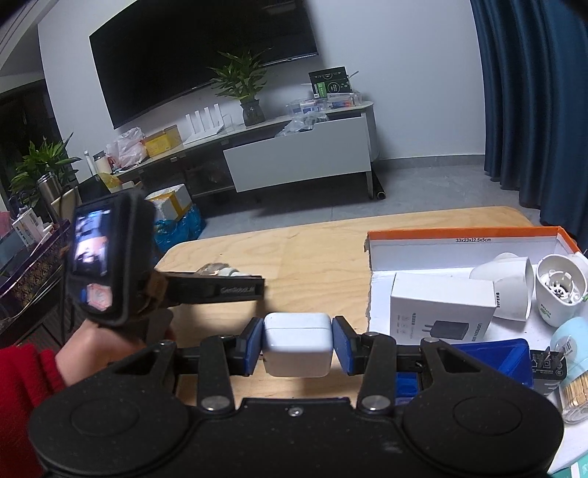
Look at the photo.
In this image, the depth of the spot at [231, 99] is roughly 129.5 centimeters.
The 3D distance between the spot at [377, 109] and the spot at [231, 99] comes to 79.7 centimeters.
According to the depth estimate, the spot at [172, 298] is 16.7 centimeters from the camera.
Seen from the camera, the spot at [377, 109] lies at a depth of 127.8 centimeters.
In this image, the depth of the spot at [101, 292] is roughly 12.9 centimeters.
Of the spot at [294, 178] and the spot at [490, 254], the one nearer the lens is the spot at [490, 254].
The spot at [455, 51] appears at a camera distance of 96.0 centimeters.
